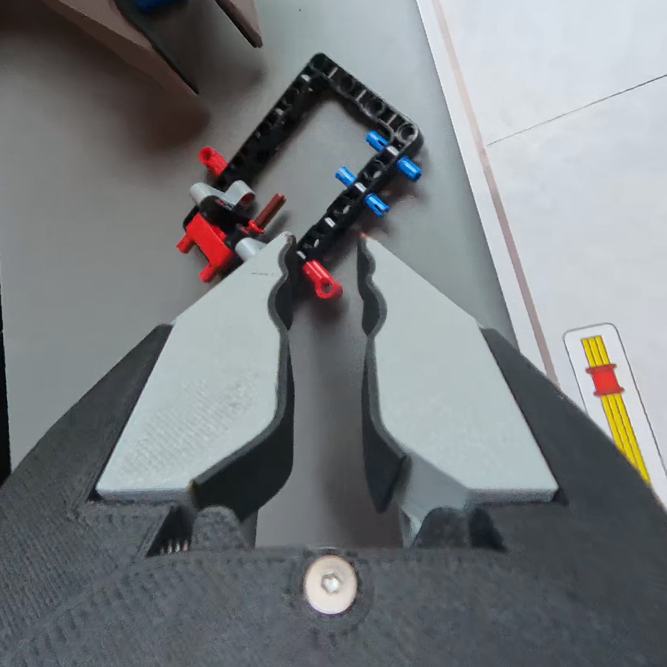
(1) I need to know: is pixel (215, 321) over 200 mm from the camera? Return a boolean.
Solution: False
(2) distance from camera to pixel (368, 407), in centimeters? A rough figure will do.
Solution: 8 cm
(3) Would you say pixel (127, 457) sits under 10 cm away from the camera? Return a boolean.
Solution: True
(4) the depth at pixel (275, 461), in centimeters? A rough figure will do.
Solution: 7 cm
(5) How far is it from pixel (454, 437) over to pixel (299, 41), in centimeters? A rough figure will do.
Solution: 17 cm
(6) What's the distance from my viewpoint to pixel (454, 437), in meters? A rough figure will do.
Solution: 0.07 m
